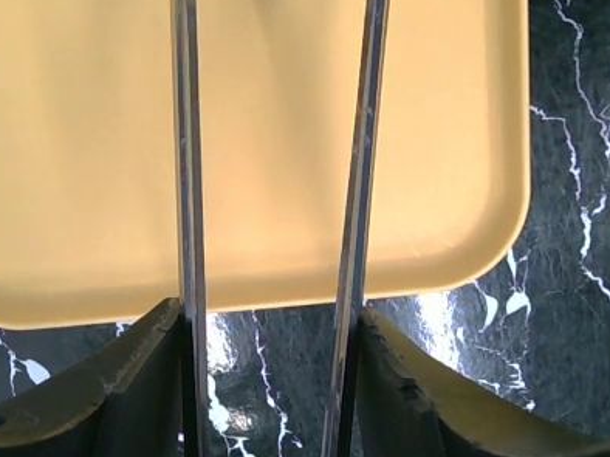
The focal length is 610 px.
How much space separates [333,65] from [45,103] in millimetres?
103

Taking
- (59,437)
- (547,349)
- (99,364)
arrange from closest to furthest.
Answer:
(59,437), (99,364), (547,349)

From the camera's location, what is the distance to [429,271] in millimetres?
222

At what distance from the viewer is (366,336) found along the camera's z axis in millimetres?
126

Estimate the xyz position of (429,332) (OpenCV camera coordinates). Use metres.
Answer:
(0.048, 0.040, 0.236)

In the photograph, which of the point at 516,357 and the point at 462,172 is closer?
the point at 462,172

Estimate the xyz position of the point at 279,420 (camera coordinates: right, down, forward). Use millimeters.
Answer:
(-11, 79, 248)

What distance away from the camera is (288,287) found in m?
0.225

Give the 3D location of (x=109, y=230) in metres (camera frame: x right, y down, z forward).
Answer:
(-0.074, 0.001, 0.225)

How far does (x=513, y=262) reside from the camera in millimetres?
229

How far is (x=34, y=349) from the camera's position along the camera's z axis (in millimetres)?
241

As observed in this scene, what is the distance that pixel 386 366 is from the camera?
4.16 inches

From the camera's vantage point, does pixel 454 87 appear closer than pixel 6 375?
Yes

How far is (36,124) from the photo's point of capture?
0.215 meters

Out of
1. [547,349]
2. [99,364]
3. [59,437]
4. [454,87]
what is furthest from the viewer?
[547,349]

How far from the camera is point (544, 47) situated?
210 mm

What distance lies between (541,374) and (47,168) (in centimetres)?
20.6

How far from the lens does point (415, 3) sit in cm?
20.3

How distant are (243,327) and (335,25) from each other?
4.62 inches

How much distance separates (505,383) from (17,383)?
0.656 feet

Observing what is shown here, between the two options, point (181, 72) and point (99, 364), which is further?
point (181, 72)

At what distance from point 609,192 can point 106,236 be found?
7.32 inches

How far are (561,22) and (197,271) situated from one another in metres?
0.154
